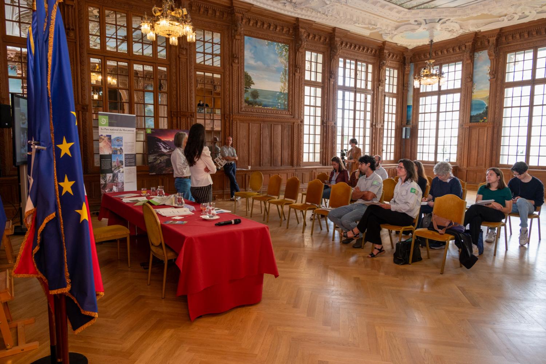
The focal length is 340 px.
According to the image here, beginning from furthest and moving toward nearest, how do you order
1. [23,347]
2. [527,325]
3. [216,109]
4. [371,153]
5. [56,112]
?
[371,153]
[216,109]
[527,325]
[23,347]
[56,112]

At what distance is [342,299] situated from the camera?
364cm

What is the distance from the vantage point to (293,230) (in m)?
6.52

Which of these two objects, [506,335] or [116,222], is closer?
[506,335]

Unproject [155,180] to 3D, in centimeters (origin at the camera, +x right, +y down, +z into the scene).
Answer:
(-299, -4, 877)

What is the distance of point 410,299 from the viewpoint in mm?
3633

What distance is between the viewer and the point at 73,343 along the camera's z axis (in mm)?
2777

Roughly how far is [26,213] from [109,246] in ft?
12.2

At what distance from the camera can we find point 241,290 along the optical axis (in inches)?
135

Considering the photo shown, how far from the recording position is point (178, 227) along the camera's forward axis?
11.2 ft

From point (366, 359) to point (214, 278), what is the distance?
1449 millimetres

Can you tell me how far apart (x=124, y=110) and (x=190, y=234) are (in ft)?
20.7

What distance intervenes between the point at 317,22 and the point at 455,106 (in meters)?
6.35

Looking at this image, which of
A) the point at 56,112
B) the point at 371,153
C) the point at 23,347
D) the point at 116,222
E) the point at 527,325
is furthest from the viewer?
the point at 371,153

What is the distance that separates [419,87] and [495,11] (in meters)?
3.81

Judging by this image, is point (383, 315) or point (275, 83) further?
point (275, 83)

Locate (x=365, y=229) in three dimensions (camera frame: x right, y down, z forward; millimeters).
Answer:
(1403, 717, 5227)

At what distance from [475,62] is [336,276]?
39.2 feet

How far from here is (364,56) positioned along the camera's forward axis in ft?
42.6

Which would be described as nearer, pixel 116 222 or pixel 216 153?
pixel 116 222

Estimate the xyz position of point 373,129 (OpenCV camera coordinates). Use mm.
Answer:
(3938, -2058, 13453)

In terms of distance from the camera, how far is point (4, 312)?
8.36ft

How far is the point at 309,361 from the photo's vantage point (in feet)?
8.51
